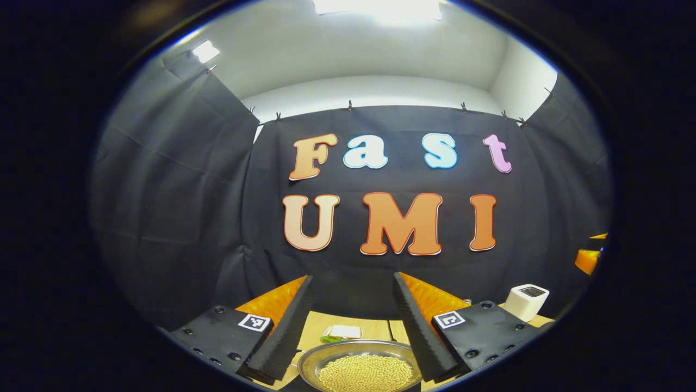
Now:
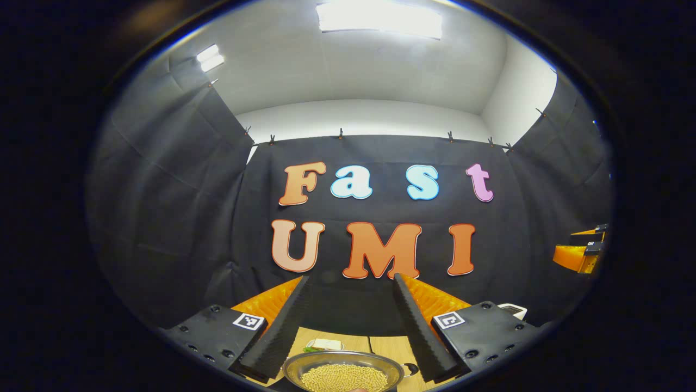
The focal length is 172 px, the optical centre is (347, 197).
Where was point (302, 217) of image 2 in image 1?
[314, 191]
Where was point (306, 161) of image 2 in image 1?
[315, 134]
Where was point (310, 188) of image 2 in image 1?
[321, 160]
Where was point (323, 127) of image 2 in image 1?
[331, 102]
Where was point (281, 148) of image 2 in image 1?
[289, 124]
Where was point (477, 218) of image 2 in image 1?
[497, 189]
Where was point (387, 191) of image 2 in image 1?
[404, 159]
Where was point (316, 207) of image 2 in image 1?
[329, 179]
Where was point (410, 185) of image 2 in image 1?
[427, 153]
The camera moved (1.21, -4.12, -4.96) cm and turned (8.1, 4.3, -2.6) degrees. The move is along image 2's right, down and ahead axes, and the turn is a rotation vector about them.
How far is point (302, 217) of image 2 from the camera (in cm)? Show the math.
In image 1: (314, 191)
Lens distortion: small
Without the rotation = (314, 191) rotated by (-8.1, -4.3, 2.6) degrees = (300, 214)
Disparity in y = 214 - 217 = -3 px, too small to triangulate
Depth ≈ 82.8 cm
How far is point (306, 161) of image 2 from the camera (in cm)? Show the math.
In image 1: (315, 134)
Lens distortion: too large to triangulate
Depth ≈ 102.1 cm
